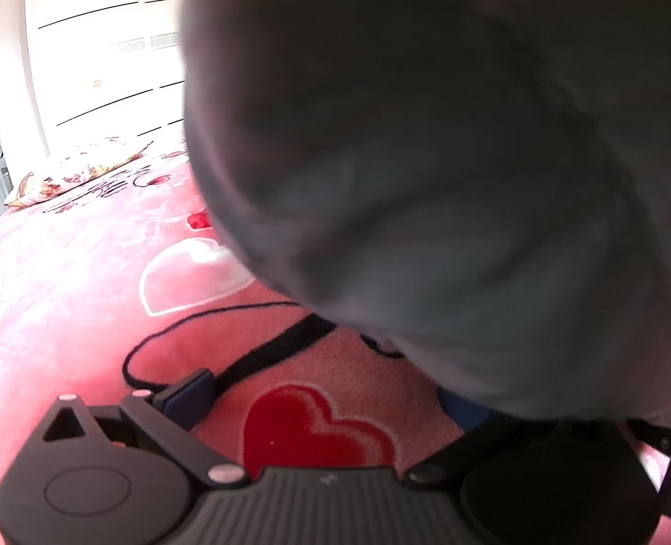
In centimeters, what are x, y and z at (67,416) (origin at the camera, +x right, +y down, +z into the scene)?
(-7.7, 4.0, 6.9)

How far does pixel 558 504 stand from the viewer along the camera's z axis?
4.2 centimetres

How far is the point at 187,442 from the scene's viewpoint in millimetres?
68

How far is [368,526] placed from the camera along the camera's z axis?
44 millimetres

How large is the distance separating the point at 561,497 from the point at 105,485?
3.50 inches

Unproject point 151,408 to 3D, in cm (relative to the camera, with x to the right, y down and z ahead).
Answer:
(-5.2, 3.8, 8.1)

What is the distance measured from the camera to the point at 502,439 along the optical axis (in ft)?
0.226

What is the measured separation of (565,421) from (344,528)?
0.065 metres

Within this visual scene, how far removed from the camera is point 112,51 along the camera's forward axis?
5.026 feet

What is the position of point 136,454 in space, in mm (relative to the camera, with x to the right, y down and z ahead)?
(-44, 39, 57)

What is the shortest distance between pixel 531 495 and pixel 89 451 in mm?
93

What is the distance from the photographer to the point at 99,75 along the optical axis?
60.35 inches

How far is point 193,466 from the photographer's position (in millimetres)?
59

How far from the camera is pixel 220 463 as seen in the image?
0.061m

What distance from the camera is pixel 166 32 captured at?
5.830ft

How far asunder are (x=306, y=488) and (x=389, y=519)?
0.017m

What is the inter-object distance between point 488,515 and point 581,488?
0.022 meters
